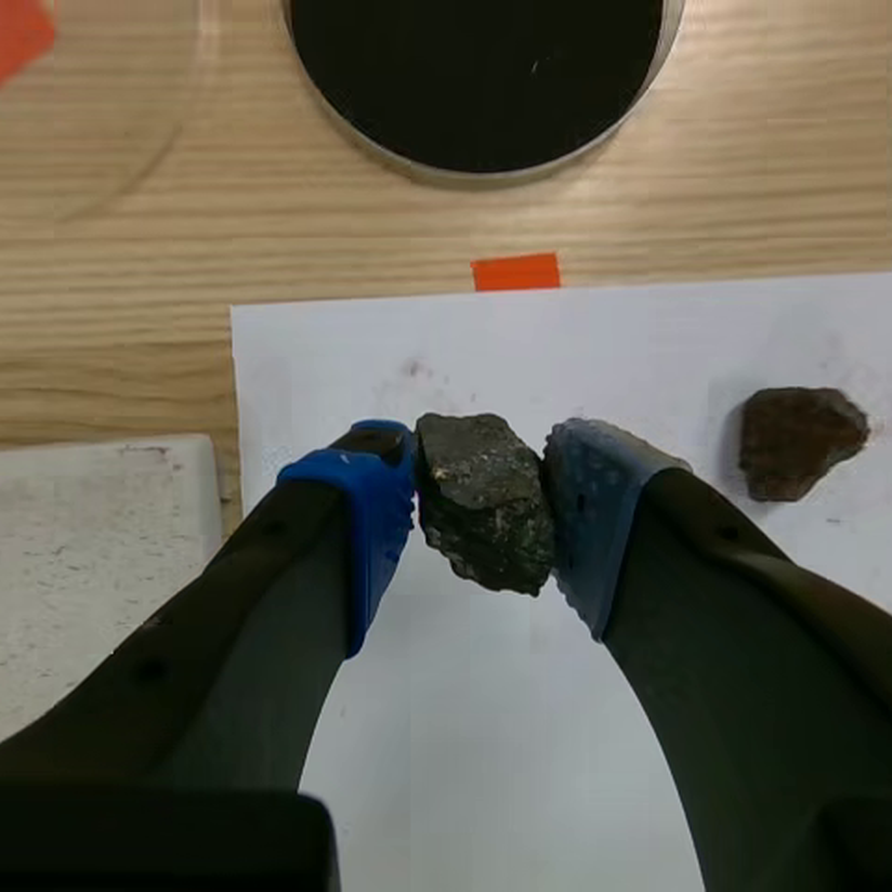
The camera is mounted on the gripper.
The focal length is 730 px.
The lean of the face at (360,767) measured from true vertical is 89°.
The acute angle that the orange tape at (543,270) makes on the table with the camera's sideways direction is 4°.
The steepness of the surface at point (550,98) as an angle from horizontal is 13°.
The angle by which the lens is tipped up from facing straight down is 4°.
